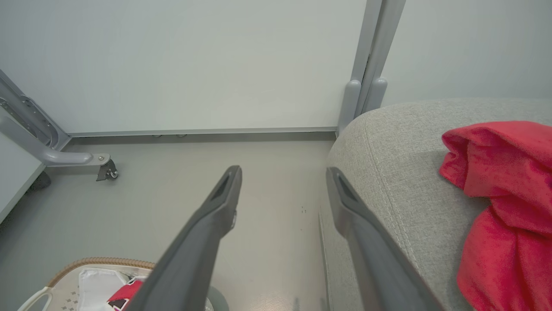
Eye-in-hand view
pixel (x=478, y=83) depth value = 21.0 inches
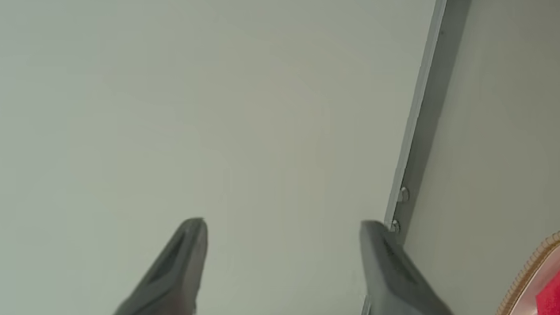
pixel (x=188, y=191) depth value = 29.3 inches
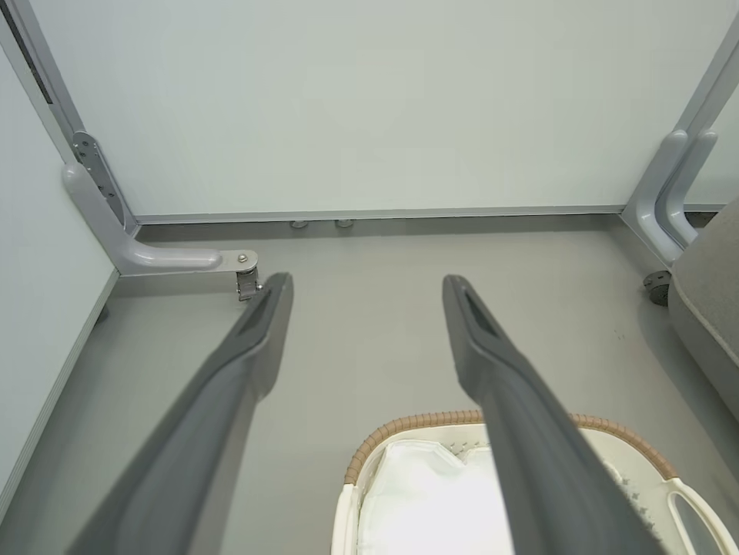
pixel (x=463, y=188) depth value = 26.2 inches
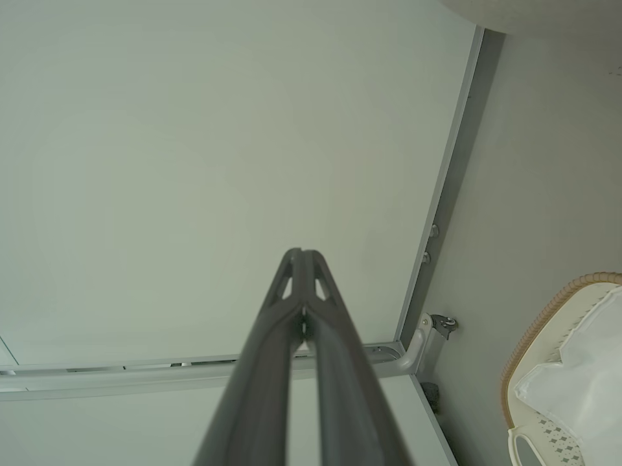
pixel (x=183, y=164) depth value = 25.5 inches
